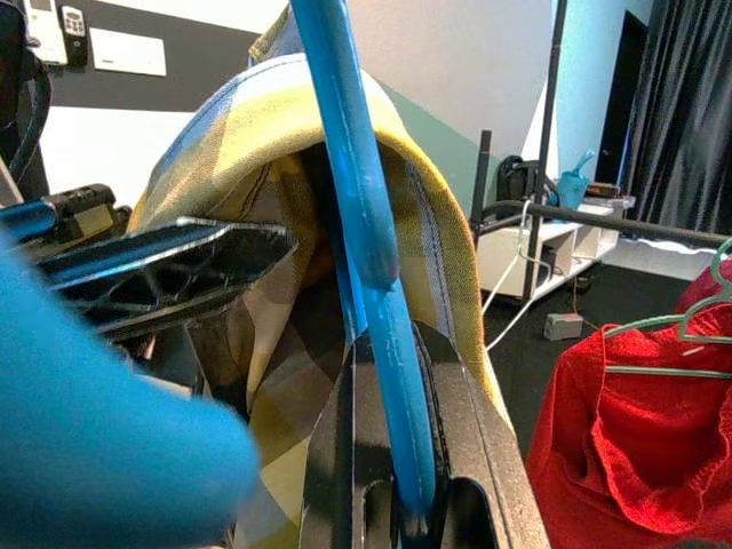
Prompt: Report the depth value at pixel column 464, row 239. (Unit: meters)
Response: roughly 0.113 m

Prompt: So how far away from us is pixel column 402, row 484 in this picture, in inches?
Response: roughly 2.6 in

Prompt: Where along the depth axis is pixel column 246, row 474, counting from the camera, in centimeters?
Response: roughly 7.5 cm

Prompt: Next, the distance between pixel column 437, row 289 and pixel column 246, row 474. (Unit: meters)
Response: roughly 0.064 m

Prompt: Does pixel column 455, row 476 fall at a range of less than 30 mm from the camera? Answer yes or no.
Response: no

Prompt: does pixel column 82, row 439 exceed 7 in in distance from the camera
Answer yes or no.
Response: no

